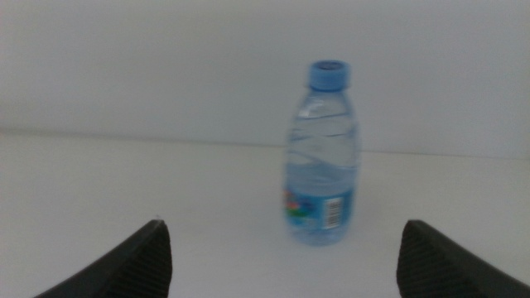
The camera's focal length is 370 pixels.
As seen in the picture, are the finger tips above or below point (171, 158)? below
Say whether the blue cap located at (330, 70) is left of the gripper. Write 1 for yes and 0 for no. 0
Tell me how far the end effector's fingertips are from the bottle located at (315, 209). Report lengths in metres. about 0.22 m
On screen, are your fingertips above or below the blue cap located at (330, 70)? below
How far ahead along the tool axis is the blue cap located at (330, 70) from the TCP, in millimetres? about 202 mm
